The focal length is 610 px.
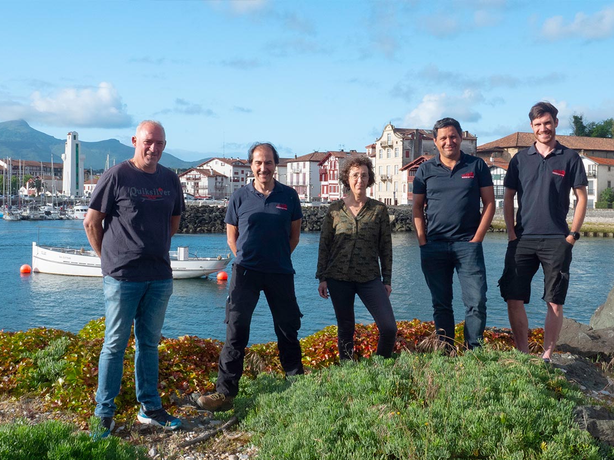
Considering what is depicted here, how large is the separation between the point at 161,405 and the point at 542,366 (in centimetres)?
323

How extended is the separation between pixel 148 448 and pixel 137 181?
200cm

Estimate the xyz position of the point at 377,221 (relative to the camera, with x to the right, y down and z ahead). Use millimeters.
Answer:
(663, -76, 5781)

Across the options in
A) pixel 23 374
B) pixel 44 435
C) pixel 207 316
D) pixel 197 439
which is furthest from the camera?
pixel 207 316

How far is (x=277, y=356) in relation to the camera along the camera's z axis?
21.2ft

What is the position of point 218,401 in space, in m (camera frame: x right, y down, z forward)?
(-0.76, 1.47, 5.25)

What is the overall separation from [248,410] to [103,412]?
1.14m

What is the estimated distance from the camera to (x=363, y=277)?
572 cm

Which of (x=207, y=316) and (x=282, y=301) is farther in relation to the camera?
(x=207, y=316)

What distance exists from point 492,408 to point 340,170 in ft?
9.59

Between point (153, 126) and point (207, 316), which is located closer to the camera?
point (153, 126)

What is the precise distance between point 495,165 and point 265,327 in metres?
61.4

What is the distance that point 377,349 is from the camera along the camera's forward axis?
5.86m

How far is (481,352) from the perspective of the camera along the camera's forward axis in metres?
5.57

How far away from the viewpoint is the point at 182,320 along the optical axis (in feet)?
76.0

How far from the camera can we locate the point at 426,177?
597cm

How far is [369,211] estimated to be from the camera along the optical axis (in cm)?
582

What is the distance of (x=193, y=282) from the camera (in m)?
33.7

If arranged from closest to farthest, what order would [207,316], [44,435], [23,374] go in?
[44,435] → [23,374] → [207,316]

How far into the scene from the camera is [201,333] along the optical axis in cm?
2029

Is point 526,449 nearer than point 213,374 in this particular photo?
Yes

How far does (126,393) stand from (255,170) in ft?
7.32

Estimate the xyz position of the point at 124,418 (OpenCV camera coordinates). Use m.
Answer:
(-1.50, 1.55, 5.02)
